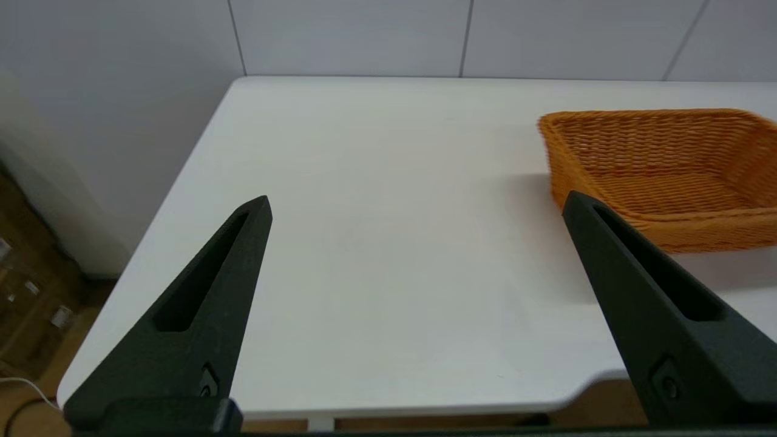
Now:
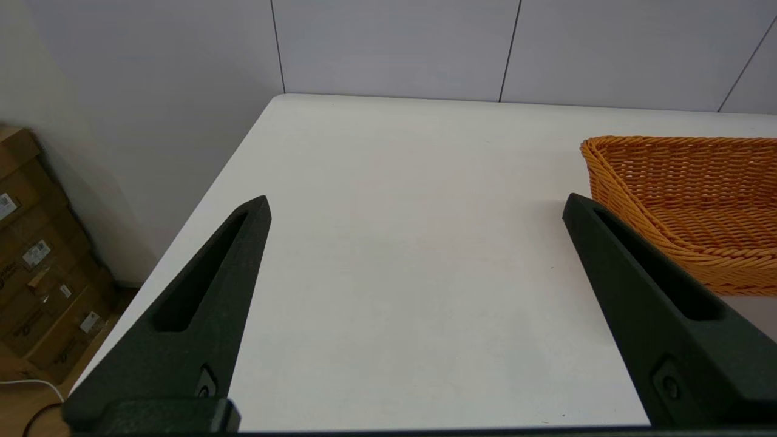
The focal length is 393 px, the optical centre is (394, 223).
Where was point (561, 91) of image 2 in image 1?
[521, 65]
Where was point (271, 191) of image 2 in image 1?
[241, 179]
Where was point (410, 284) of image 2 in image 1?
[381, 262]
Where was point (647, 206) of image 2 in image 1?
[599, 176]
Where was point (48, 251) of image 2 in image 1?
[8, 249]
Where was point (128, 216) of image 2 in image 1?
[92, 207]
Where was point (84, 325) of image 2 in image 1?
[55, 320]
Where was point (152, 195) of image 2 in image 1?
[116, 184]
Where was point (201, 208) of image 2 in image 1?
[172, 200]
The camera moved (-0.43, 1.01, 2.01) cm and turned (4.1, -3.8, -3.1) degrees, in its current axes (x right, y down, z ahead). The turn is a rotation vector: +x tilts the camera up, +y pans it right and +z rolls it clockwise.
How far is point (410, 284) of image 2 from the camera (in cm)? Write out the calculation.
Same point in image 1: (381, 262)
Lens distortion: small
With the camera's turn undone = (381, 262) rotated by (-4.1, 3.8, 3.1) degrees = (404, 291)
Disparity in y = 291 − 284 = 7 px, too small to triangulate
Estimated depth ≈ 37.8 cm
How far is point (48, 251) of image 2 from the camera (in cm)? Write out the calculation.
Same point in image 1: (8, 249)
Lens distortion: small
With the camera's turn undone = (8, 249) rotated by (-4.1, 3.8, 3.1) degrees = (53, 256)
Disparity in x = 53 − 48 = 5 px, too small to triangulate
Estimated depth ≈ 90.0 cm
